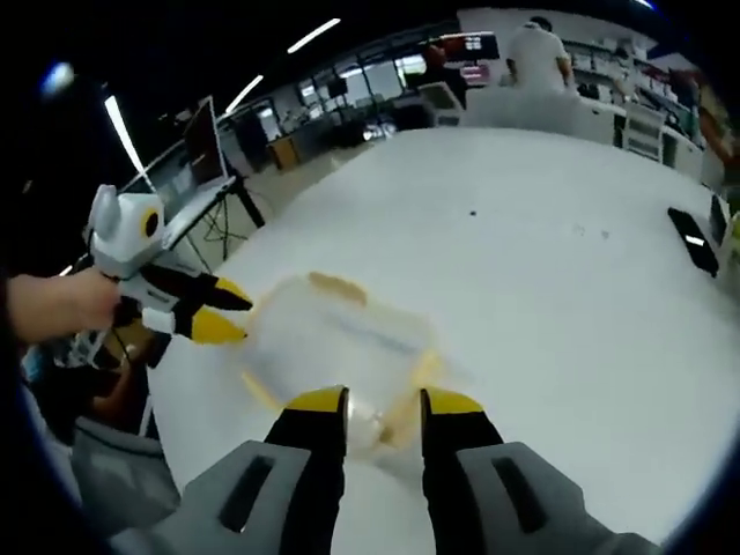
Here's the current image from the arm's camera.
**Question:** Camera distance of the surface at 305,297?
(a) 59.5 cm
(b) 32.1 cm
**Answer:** (b)

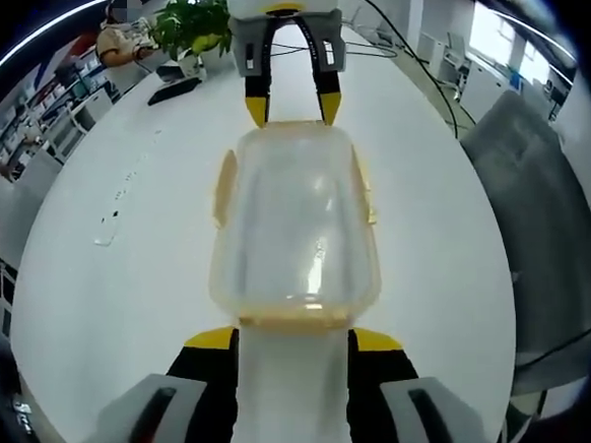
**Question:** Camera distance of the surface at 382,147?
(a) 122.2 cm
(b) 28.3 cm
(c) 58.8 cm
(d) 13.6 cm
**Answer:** (b)

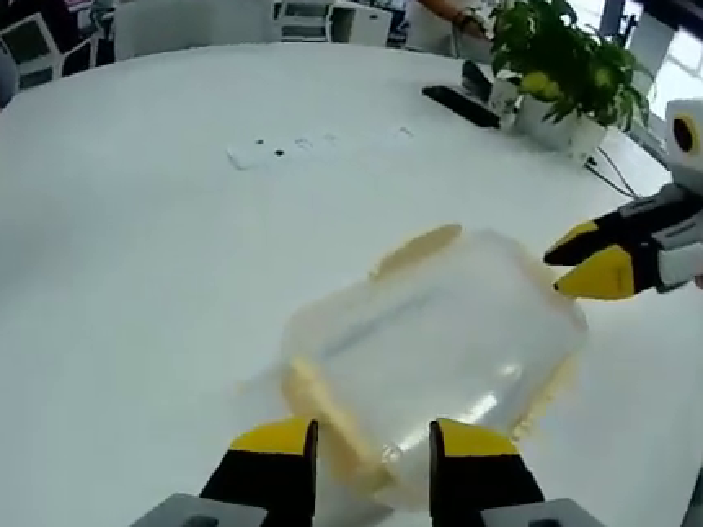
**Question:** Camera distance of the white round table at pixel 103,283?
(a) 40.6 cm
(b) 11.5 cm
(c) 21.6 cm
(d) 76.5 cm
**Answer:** (c)

